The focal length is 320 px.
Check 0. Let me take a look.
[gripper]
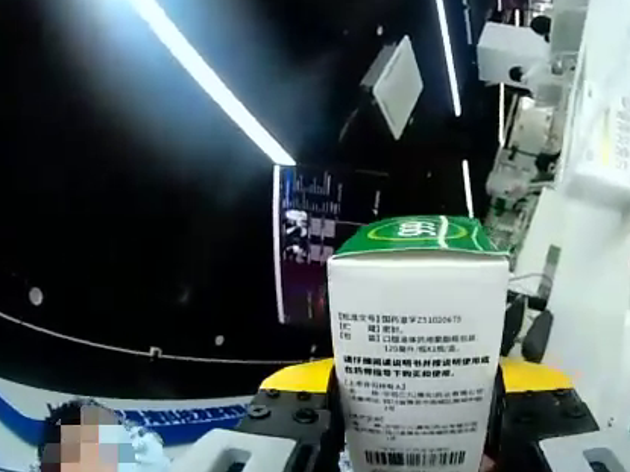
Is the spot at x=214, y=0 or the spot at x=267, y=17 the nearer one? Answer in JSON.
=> {"result": "spot at x=214, y=0"}
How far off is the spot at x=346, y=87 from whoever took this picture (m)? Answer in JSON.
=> {"result_m": 3.00}
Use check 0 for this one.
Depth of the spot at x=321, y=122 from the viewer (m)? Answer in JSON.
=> {"result_m": 2.96}
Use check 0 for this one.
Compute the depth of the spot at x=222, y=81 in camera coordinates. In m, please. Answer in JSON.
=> {"result_m": 1.67}
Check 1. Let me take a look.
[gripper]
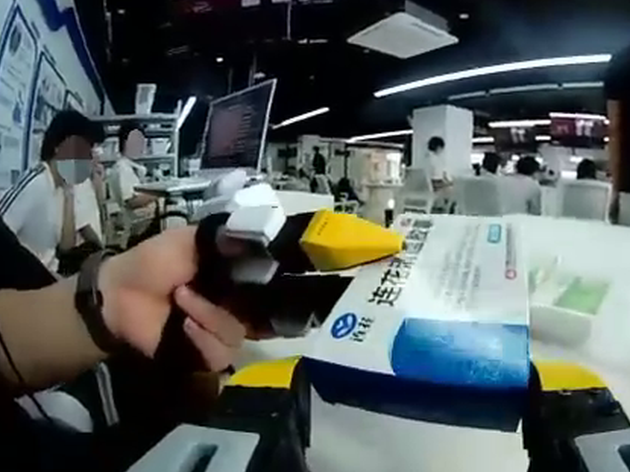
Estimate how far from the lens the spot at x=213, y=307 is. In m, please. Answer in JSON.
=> {"result_m": 0.19}
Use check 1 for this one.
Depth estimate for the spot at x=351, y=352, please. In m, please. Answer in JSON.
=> {"result_m": 0.11}
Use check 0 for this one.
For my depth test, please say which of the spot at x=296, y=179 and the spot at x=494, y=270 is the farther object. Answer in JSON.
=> {"result": "spot at x=296, y=179"}
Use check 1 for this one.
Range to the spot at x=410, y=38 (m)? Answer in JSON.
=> {"result_m": 2.93}
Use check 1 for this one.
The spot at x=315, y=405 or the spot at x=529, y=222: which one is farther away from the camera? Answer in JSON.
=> {"result": "spot at x=529, y=222"}
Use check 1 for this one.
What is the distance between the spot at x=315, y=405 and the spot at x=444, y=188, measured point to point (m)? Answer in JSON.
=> {"result_m": 3.18}
